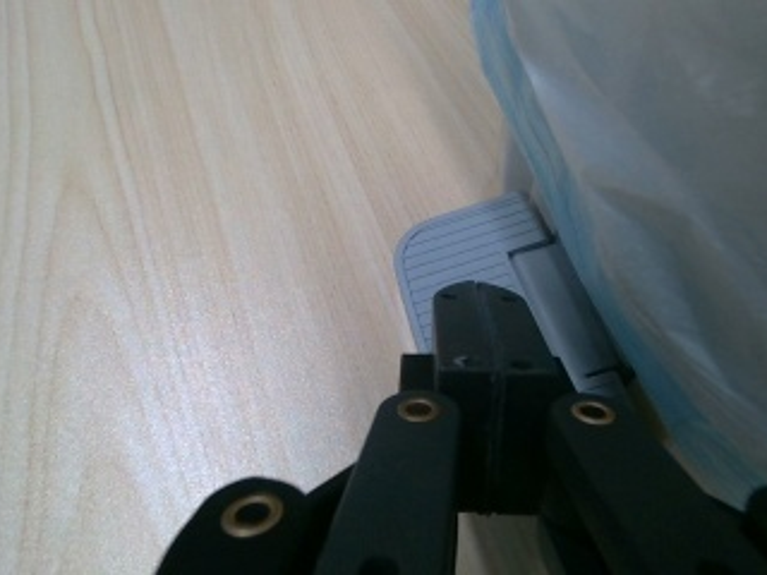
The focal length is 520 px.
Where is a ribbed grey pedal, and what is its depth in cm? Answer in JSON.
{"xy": [454, 247], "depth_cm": 11.1}
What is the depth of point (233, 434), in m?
0.115
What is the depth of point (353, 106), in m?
0.170
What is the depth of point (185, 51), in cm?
18.1
